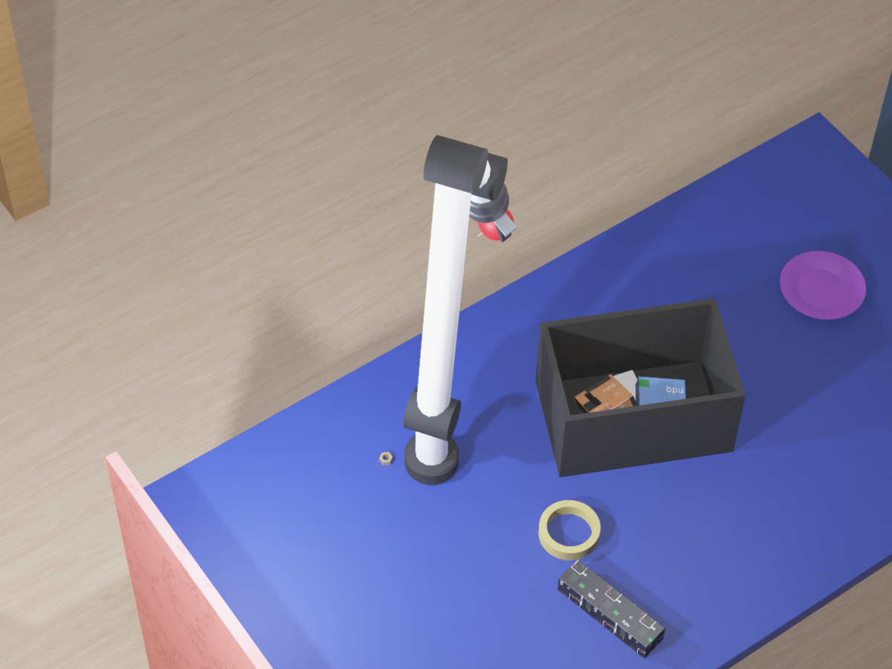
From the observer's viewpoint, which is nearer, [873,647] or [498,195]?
[498,195]

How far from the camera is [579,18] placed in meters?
5.214

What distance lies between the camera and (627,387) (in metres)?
3.732

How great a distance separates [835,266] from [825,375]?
0.233 metres

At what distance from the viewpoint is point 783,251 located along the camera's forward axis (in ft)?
12.968

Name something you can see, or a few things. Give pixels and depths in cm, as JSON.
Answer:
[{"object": "box", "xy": [605, 396], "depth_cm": 367.8}]

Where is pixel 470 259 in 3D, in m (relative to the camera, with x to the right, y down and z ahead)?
(0.053, -0.163, 4.787)

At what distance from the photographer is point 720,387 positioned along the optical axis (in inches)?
144.93

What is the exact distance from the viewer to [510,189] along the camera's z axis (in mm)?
4904

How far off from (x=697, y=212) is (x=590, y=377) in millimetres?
425

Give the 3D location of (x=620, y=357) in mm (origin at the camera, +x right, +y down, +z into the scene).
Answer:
(298, 40, 3752)

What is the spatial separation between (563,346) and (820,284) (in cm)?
52.6

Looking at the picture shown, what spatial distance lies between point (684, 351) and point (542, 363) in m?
0.267

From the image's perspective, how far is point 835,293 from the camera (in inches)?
153.28

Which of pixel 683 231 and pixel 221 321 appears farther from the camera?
pixel 221 321

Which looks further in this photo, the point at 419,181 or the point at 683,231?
the point at 419,181

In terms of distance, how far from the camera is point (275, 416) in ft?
12.237

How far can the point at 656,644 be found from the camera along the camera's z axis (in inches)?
136.87
